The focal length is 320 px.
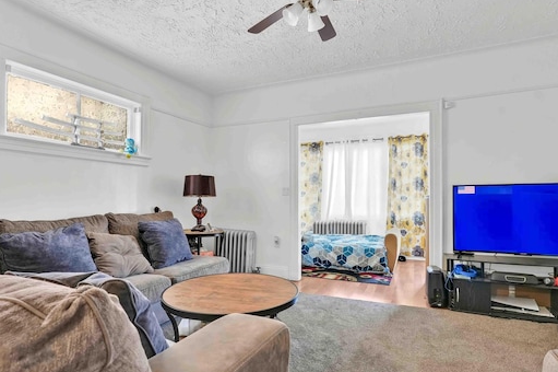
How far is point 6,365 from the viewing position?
44 cm

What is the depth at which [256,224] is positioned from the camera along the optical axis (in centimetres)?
451

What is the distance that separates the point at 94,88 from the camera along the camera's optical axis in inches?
123

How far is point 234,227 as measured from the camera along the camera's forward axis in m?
4.65

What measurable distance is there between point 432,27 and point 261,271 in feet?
11.4

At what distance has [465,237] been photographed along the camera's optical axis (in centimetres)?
315

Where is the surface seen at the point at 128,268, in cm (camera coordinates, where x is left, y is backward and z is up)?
(121, -253, -66)

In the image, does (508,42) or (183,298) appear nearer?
(183,298)

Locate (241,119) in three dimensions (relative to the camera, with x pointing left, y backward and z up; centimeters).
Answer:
(54, -462, 95)

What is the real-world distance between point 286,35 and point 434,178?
7.11ft

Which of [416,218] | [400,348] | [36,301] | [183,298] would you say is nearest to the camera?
[36,301]

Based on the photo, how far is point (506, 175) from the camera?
325 centimetres

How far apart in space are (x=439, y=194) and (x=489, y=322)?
4.34 feet

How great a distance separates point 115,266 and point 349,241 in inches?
134

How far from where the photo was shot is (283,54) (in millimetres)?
3493

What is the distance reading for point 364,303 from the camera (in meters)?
3.20

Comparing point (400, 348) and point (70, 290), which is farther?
point (400, 348)

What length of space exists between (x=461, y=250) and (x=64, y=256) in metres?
3.45

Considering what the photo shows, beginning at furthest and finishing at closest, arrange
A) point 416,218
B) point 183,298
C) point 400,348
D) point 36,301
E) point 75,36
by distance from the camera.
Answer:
point 416,218
point 75,36
point 400,348
point 183,298
point 36,301

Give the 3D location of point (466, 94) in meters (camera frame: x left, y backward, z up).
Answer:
(-2.01, -3.42, 0.97)

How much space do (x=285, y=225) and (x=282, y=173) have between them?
2.35 feet

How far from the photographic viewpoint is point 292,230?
4250 millimetres
